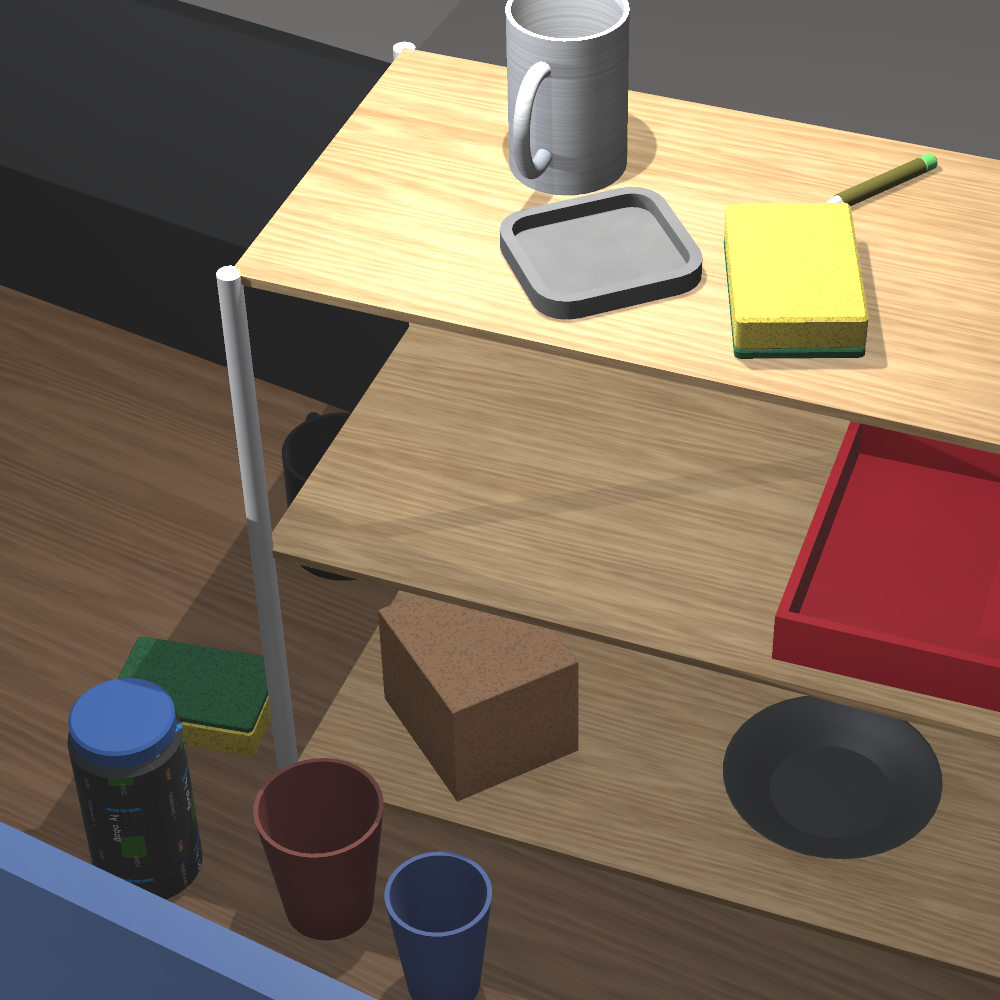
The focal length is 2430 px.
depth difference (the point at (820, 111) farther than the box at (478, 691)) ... 2.10 metres
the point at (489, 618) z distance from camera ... 1.67 metres
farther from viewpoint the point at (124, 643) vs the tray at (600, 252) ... the point at (124, 643)
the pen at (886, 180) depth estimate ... 1.44 metres
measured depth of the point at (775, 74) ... 3.80 metres
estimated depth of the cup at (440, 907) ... 1.55 metres
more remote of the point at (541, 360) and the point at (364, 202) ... the point at (541, 360)
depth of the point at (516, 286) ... 1.38 metres
